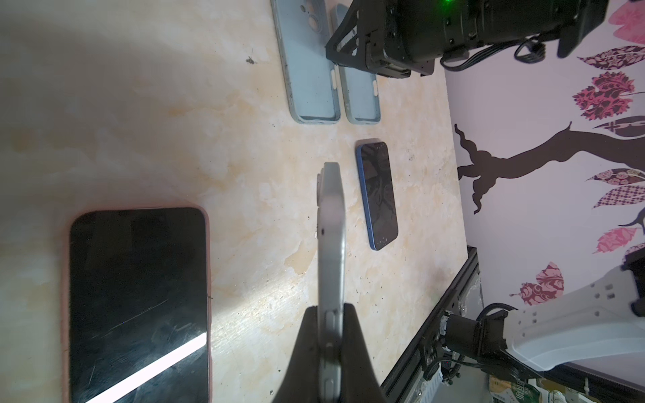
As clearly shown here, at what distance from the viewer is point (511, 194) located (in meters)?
0.603

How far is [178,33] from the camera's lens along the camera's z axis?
0.579 feet

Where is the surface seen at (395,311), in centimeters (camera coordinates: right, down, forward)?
(11.2, 18.1, 36.3)

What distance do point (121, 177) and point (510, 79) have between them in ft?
2.529

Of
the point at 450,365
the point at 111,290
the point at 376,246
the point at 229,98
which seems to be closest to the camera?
the point at 111,290

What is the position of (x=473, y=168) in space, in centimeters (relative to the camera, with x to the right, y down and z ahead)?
(42.8, -6.3, 65.3)

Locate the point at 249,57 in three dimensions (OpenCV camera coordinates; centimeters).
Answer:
(-7.4, -12.1, 21.6)

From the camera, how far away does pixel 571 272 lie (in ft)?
1.801

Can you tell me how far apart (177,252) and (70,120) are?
0.097 meters

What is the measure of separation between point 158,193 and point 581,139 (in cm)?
77.5

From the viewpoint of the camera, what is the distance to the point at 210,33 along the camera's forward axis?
193mm

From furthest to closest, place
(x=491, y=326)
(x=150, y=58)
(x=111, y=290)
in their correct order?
(x=491, y=326) > (x=150, y=58) > (x=111, y=290)

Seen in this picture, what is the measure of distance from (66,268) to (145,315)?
0.161 ft

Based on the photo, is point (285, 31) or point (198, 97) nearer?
point (198, 97)

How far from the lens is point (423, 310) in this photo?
0.428 m

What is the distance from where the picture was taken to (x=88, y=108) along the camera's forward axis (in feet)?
0.460

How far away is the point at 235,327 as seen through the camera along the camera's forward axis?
0.193 metres

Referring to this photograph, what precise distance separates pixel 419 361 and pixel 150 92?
0.521 m

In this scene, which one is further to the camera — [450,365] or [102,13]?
[450,365]

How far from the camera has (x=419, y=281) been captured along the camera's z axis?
0.425 metres

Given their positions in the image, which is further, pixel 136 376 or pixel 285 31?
pixel 285 31

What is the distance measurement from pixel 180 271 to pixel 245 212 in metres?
0.065

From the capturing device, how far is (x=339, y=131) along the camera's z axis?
0.299 metres
